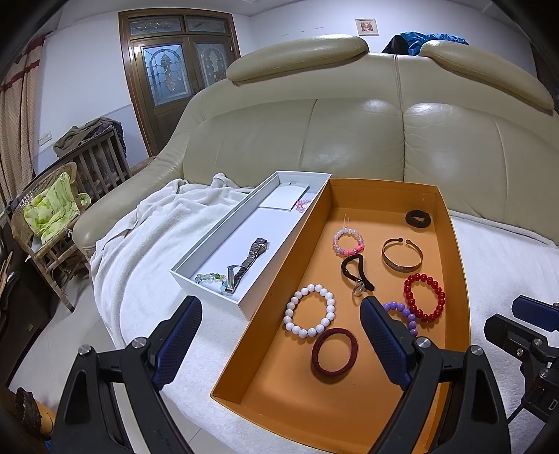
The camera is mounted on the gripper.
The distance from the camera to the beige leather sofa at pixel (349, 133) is 17.3 in.
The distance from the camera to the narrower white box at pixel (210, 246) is 13.9 in.
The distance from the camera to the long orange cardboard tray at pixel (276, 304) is 8.8 in.
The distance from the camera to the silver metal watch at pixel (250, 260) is 12.6 in.
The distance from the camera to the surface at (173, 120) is 94.2 in.
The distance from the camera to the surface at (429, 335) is 6.9 in.
